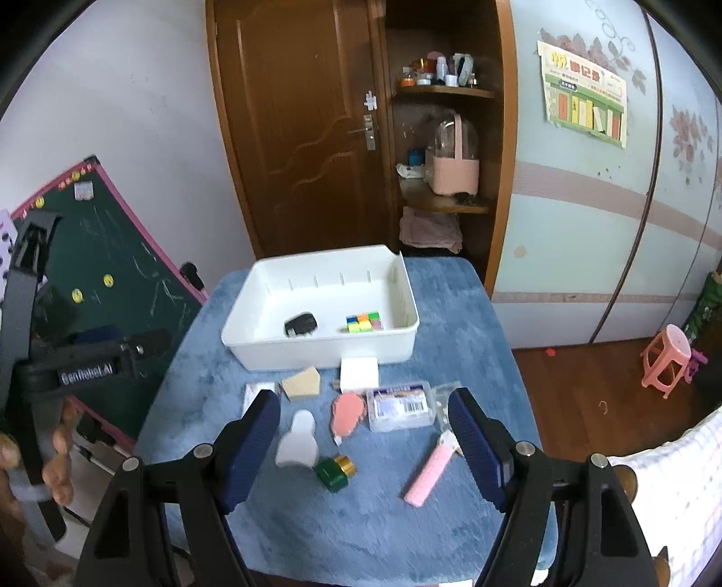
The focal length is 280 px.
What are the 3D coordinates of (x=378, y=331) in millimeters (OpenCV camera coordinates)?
(17, 17, 380)

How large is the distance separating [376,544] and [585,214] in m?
1.12

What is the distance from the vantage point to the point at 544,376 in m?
1.09

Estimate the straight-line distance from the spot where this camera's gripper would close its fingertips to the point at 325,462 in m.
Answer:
0.22

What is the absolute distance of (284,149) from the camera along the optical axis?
1206mm

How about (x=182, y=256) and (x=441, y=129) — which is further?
(x=182, y=256)

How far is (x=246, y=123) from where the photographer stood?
1086 millimetres

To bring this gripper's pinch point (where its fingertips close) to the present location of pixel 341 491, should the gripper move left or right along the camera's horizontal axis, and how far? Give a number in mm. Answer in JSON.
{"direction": "left", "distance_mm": 31}

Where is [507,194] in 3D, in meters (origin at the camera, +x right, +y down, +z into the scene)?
(0.437, -0.380, 0.717)

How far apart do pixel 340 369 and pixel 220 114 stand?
1.47 m

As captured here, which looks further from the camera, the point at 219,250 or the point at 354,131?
the point at 219,250

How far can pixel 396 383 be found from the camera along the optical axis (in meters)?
0.41

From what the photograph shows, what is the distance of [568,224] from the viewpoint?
763 millimetres

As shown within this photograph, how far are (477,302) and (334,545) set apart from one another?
1.588ft

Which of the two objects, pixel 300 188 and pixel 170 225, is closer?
pixel 170 225

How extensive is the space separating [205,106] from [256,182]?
1.804ft

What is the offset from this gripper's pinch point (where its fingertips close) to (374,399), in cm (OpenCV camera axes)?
(1.0, 7.0, 22.9)

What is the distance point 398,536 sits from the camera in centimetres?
24.7

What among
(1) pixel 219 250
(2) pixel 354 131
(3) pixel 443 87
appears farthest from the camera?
(1) pixel 219 250

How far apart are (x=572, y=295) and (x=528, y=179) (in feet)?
1.96

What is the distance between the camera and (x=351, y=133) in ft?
3.76

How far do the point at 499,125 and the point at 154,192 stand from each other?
3.929ft

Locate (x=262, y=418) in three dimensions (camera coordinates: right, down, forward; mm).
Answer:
(-36, 35, 89)

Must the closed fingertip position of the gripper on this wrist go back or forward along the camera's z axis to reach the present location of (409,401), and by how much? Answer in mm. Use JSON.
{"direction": "forward", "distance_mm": 221}

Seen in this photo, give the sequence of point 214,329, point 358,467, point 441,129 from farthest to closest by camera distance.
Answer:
point 441,129, point 214,329, point 358,467

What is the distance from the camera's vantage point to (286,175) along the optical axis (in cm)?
130.8

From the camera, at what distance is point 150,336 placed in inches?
6.14
